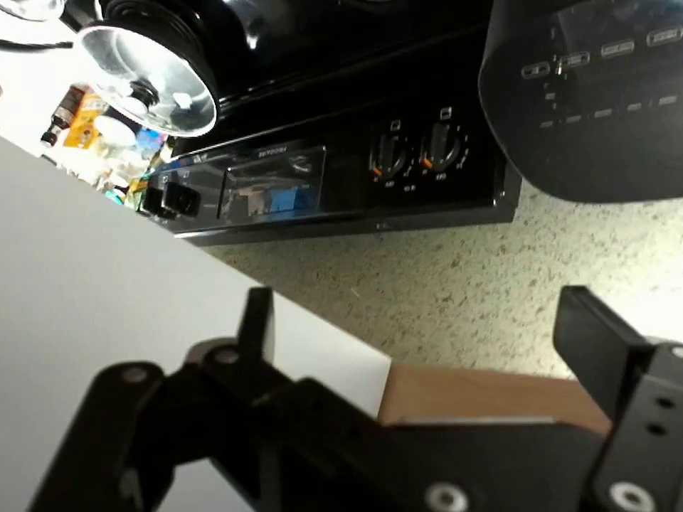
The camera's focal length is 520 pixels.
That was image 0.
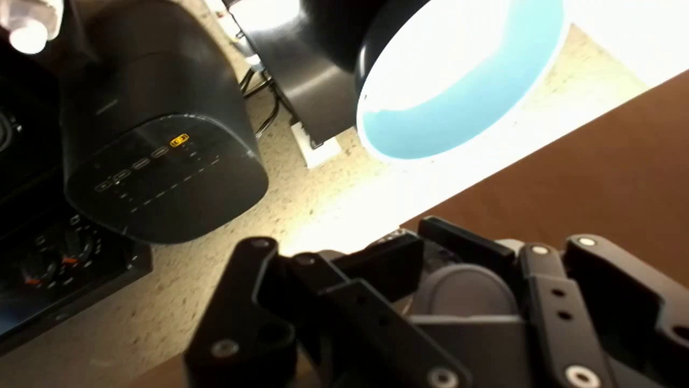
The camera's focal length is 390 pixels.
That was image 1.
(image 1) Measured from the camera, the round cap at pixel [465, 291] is 110 millimeters away.
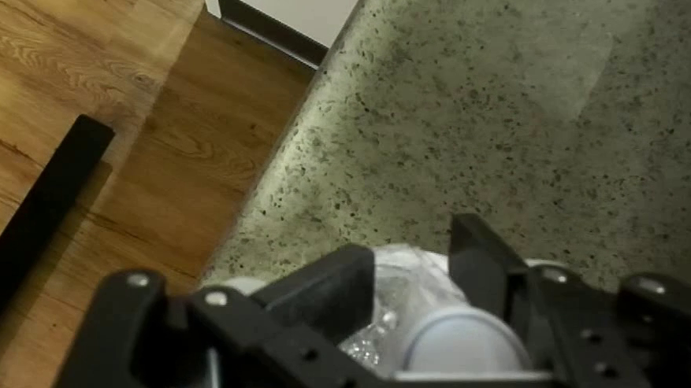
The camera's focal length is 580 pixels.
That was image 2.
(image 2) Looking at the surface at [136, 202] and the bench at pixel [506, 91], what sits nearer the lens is the bench at pixel [506, 91].
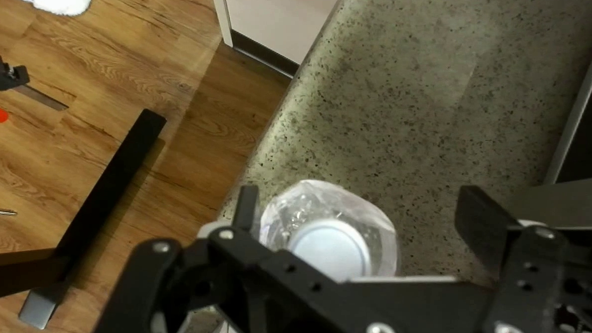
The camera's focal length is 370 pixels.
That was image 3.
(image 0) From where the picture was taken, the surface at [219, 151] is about 1027 millimeters away.
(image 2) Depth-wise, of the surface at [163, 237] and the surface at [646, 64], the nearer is the surface at [646, 64].
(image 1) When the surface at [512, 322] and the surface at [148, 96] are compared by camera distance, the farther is the surface at [148, 96].
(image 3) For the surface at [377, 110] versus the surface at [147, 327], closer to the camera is the surface at [147, 327].
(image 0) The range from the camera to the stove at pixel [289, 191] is 848 millimeters.
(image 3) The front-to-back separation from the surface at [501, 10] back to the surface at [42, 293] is 641 millimeters.
